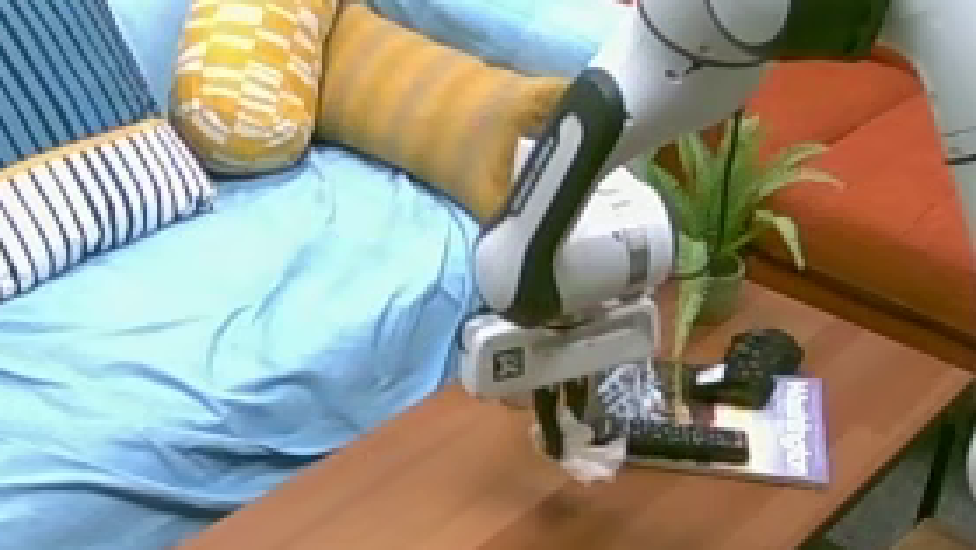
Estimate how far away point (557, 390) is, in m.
1.335
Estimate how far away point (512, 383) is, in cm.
130.1
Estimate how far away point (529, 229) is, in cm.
107.7
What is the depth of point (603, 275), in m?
1.124
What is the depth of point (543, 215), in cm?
106.1
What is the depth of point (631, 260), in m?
1.135
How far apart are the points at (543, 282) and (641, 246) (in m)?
0.101
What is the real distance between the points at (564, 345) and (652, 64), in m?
0.384
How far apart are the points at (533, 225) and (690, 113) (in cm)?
15.5
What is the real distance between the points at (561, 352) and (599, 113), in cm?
35.5
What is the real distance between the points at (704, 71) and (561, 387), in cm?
44.6
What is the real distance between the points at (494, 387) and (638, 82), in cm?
39.4
